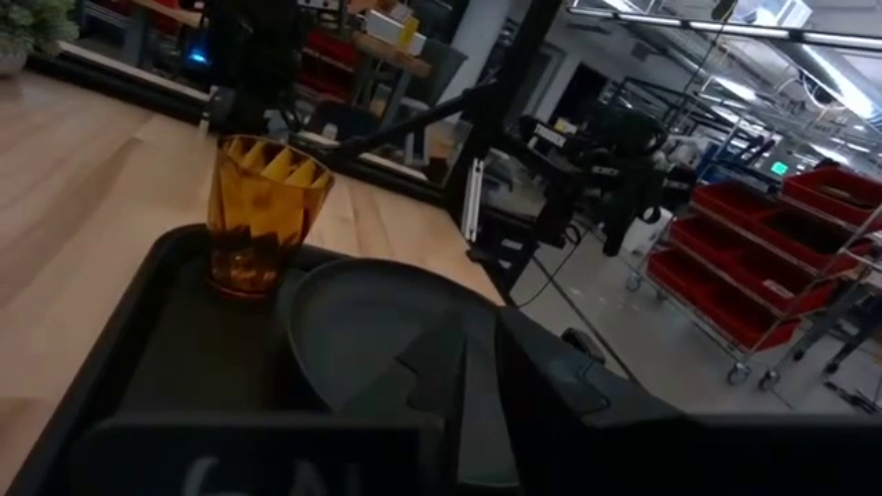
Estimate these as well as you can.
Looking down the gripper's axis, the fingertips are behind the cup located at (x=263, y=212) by 227 millimetres.
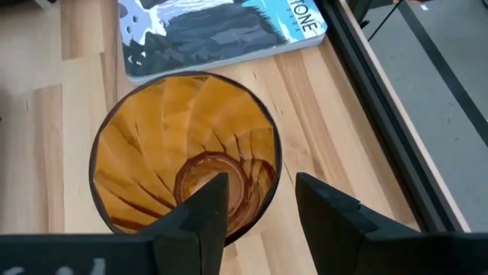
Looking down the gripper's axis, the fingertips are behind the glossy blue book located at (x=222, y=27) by 201 millimetres.
